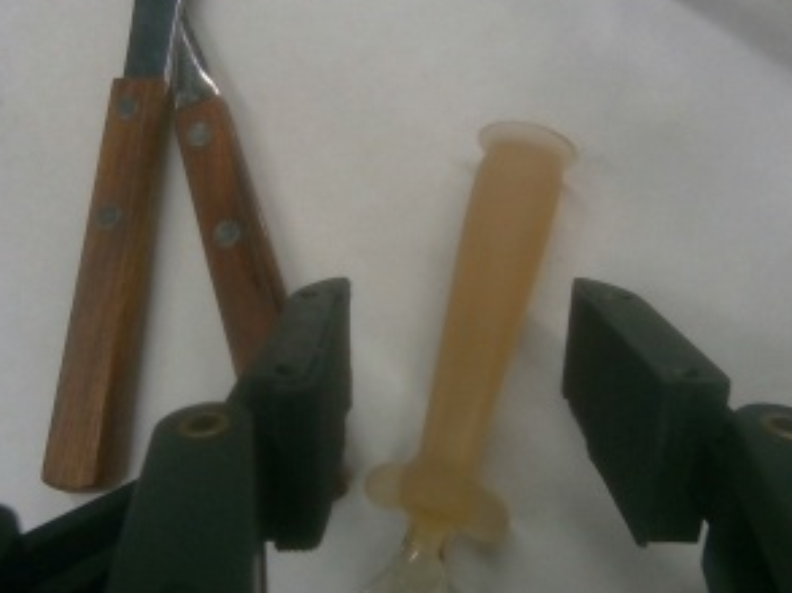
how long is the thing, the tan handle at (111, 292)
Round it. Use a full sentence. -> At full length, the tan handle at (111, 292) measures close to 9 cm.
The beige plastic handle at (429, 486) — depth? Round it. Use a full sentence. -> The image puts the beige plastic handle at (429, 486) at a depth of 9 cm.
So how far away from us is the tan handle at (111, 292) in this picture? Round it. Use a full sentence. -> Seen from the camera, the tan handle at (111, 292) lies at a depth of 13 cm.
